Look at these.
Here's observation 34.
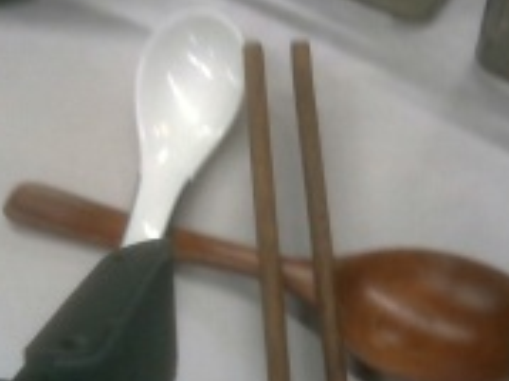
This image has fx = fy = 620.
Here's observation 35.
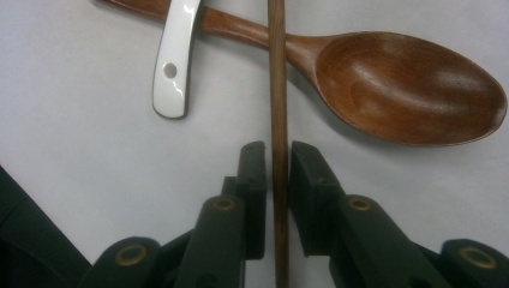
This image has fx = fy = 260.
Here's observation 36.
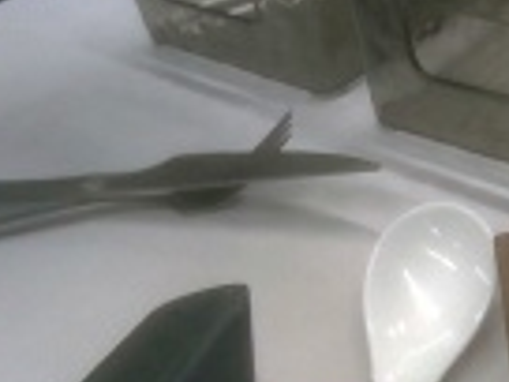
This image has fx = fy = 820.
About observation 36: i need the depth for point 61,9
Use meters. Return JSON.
{"result_m": 0.560}
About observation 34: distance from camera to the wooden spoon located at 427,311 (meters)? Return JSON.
{"result_m": 0.166}
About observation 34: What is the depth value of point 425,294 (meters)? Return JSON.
{"result_m": 0.169}
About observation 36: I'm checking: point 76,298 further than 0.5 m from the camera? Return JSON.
{"result": false}
